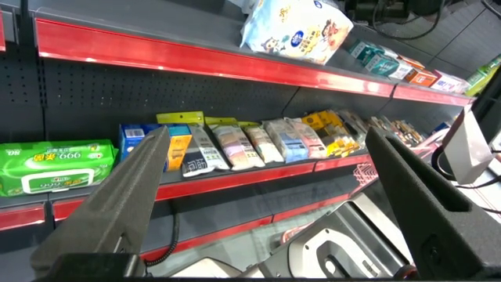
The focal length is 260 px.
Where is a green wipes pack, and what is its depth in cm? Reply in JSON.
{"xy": [44, 167], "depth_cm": 51.5}
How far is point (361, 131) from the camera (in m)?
1.277
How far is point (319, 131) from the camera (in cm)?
115.4
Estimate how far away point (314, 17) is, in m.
0.454
